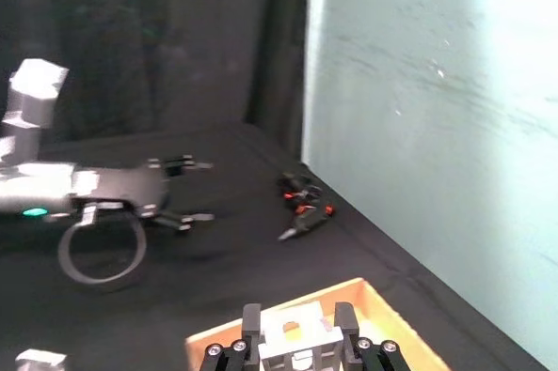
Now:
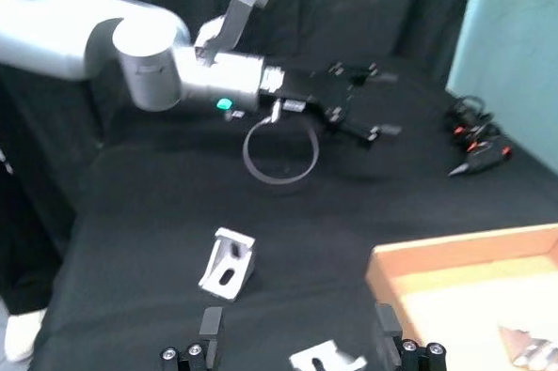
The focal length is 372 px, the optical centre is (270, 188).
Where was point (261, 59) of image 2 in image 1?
[72, 165]
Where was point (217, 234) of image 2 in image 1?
[20, 358]
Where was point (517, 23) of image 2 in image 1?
[344, 87]
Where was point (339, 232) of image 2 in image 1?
[168, 321]
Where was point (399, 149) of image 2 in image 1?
[237, 221]
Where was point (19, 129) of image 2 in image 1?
out of view
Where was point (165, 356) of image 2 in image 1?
out of view
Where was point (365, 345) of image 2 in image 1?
out of view
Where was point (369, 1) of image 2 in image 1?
[217, 75]
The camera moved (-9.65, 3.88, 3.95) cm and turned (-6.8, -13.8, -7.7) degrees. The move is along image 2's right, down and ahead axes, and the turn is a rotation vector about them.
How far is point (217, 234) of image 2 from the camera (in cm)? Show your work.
Same point in image 1: (20, 358)
Lens distortion: small
Without the rotation = (20, 358) rotated by (6.8, 13.8, 7.7) degrees = (126, 267)
Shift in x = 126 - 217 = -91 px
Pixels from centre = 126 - 270 = -144 px
Depth = (focal length · move right - pixels from centre · move ahead) / shift = (372 · (-9.65) - (-144) · 3.95) / (-91) = (-3589.8 - (-568.8)) / (-91) = -3021 / (-91) = 33.2 cm
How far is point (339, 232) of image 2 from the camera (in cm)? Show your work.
Same point in image 1: (168, 321)
Lens distortion: small
Without the rotation = (168, 321) rotated by (6.8, 13.8, 7.7) degrees = (249, 261)
Shift in x = 249 - 339 = -90 px
Pixels from centre = 249 - 270 = -21 px
Depth = (focal length · move right - pixels from centre · move ahead) / shift = (372 · (-9.65) - (-21) · 3.95) / (-90) = (-3589.8 - (-82.95)) / (-90) = -3506.85 / (-90) = 39.0 cm
